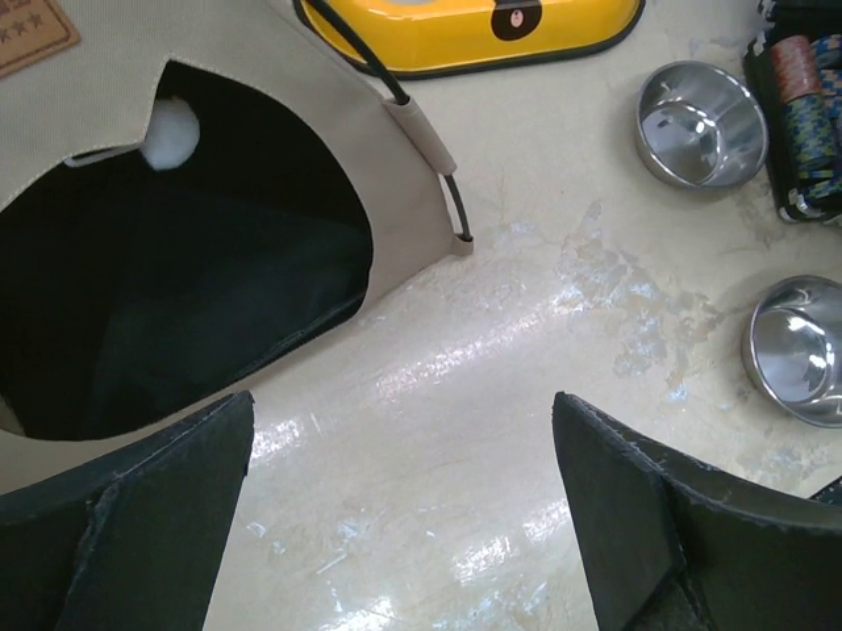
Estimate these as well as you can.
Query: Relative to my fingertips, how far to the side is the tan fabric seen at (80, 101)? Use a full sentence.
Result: I need to move sideways to line up with the tan fabric seen at (80, 101), and the move is 13.5 centimetres left.
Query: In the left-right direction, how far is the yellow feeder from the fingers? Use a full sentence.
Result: Laterally, the yellow feeder lies away from the gripper tips by 0.5 centimetres right.
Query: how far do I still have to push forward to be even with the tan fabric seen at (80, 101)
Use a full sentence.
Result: In the gripper's forward direction, the gap from the tips to the tan fabric seen at (80, 101) measures 12.8 centimetres.
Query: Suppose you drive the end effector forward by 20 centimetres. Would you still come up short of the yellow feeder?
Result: Yes
